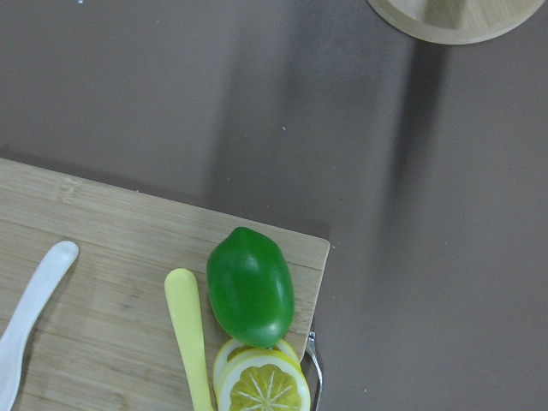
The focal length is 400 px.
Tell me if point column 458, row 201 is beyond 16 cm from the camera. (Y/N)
Y
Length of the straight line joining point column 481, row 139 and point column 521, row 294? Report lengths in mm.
It's about 112 mm.
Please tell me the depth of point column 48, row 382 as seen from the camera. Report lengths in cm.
27.5 cm or so.
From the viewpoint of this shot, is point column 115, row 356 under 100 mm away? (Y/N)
N
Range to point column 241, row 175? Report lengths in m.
0.288 m, roughly.
